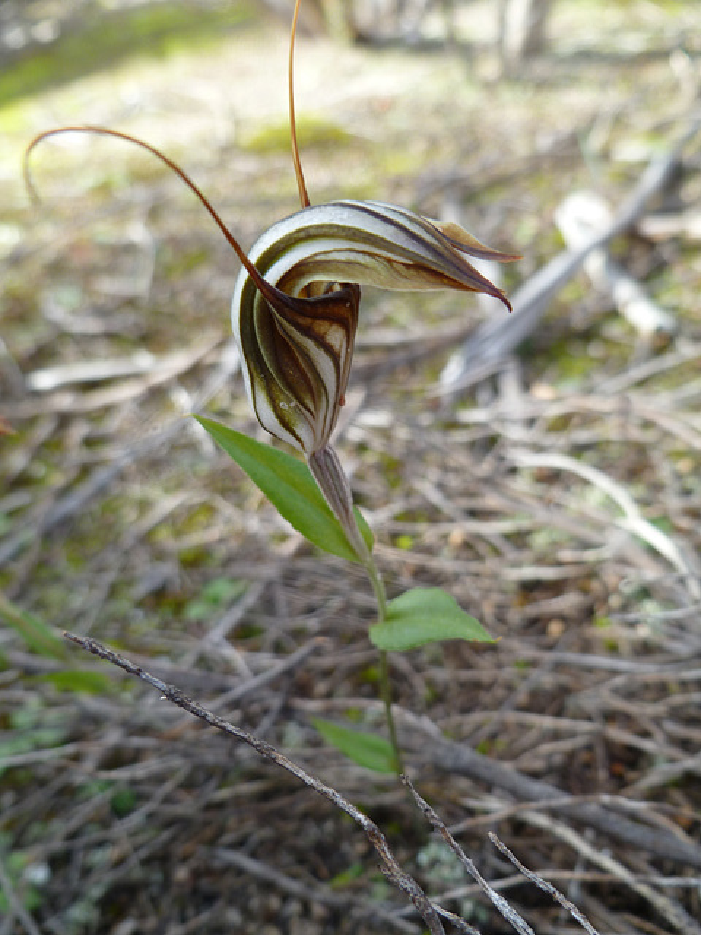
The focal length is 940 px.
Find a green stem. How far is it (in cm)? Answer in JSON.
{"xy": [348, 522], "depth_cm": 11.6}
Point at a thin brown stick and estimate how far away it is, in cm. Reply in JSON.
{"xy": [285, 764], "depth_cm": 9.7}
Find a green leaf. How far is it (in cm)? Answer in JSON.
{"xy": [288, 488], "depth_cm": 12.1}
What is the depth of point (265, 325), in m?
0.094
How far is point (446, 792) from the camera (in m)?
0.151
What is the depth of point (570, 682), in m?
0.162
